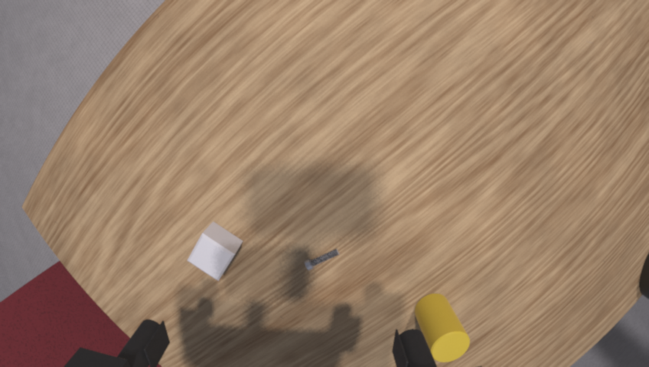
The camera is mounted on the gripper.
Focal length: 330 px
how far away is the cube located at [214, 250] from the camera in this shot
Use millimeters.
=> 197
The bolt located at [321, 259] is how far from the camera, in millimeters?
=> 219
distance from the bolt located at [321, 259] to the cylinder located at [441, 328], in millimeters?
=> 94
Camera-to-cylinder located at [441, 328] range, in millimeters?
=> 191
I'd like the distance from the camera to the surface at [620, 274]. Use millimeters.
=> 233
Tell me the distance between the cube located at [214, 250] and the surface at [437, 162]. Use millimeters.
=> 155
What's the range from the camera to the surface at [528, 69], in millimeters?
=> 193
